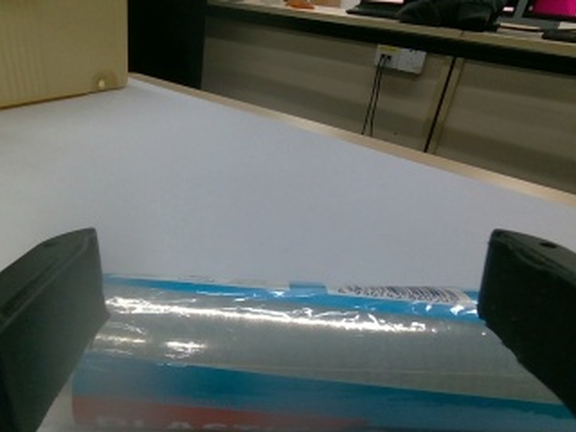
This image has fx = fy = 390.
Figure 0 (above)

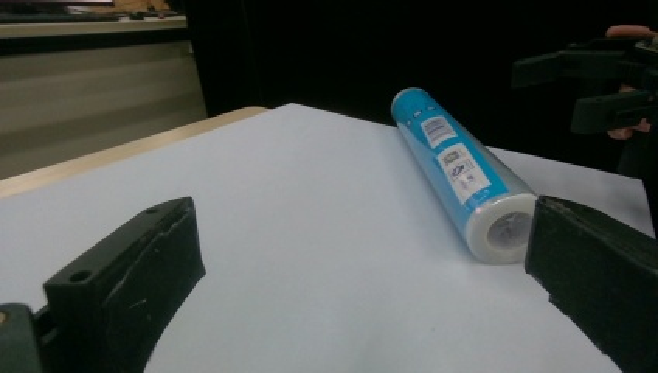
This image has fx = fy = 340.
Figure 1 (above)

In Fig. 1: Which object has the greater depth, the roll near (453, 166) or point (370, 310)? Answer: The roll near (453, 166)
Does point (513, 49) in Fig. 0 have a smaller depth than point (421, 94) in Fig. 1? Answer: No
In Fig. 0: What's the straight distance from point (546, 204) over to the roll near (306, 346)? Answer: Around 35.6 centimetres
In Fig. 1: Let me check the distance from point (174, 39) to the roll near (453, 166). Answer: Around 149.6 centimetres
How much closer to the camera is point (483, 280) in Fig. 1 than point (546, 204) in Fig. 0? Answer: 15.6 centimetres
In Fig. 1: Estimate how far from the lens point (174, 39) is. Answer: Around 141.8 centimetres
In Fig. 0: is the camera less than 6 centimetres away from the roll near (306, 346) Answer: No
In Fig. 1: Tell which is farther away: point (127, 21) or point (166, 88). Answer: Point (166, 88)
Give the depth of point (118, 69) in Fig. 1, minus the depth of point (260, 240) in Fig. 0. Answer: 103.0 centimetres
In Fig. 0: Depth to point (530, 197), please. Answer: Around 39.8 centimetres
